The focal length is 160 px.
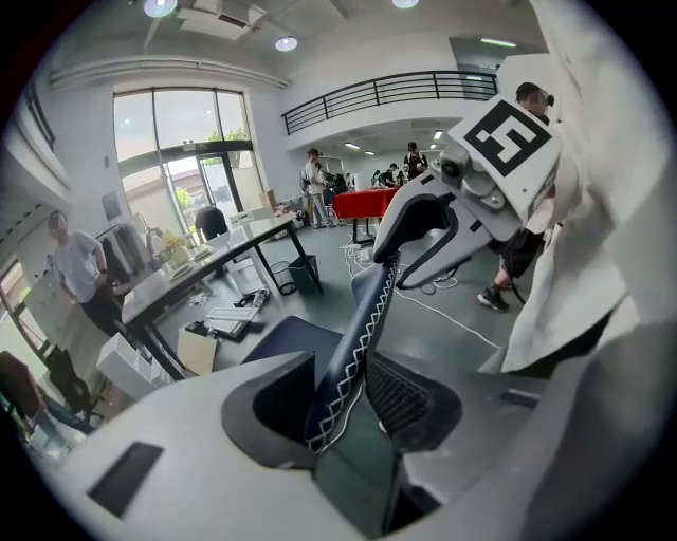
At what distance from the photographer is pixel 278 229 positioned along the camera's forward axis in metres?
0.96

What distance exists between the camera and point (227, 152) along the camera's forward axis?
10.377 feet

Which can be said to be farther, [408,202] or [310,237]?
[310,237]

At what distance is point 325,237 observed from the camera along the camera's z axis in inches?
122.13

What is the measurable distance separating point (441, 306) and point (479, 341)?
394 millimetres

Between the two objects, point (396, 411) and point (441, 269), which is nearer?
point (396, 411)

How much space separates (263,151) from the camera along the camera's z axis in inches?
150.40

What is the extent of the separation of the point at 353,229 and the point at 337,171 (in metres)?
5.88

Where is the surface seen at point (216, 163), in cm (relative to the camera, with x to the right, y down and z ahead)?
(-318.7, -276.1, 301.0)

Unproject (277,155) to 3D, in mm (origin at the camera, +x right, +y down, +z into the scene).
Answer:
(-2002, -3668, 4252)

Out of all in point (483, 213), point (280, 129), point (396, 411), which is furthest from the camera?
point (280, 129)

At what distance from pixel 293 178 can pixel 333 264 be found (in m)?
4.59

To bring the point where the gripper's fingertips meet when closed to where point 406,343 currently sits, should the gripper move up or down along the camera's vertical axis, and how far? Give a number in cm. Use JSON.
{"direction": "down", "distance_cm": 43.1}

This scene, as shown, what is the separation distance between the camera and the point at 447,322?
3.308ft

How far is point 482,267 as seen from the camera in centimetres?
142.9

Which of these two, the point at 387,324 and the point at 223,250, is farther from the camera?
the point at 387,324

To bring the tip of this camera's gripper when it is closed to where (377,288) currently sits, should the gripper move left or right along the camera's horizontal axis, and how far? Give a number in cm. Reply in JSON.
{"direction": "right", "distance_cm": 2.4}

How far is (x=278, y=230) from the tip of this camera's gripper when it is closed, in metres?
1.00

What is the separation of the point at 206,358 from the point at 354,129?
5421mm

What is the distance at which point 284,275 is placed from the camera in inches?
65.52

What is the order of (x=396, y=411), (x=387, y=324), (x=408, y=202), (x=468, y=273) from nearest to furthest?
(x=396, y=411) → (x=408, y=202) → (x=387, y=324) → (x=468, y=273)

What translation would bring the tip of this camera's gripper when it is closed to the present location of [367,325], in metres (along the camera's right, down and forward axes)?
(0.012, -0.013, 0.002)

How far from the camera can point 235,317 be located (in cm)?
123.4

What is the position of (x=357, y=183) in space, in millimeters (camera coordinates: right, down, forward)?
(231, -1219, 2056)

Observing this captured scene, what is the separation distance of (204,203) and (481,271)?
5395 mm

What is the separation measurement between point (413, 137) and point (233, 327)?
7173mm

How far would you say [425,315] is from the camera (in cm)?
110.5
